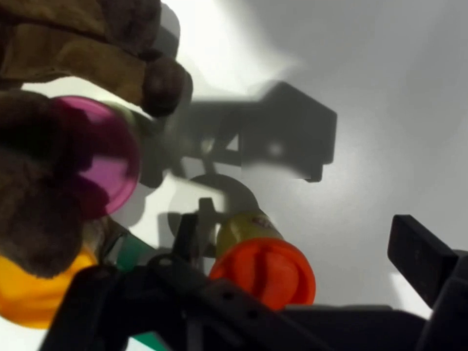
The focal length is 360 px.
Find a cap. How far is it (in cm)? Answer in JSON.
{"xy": [264, 264], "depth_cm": 16.0}
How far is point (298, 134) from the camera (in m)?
0.201
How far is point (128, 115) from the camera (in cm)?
19.1
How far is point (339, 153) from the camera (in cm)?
20.6
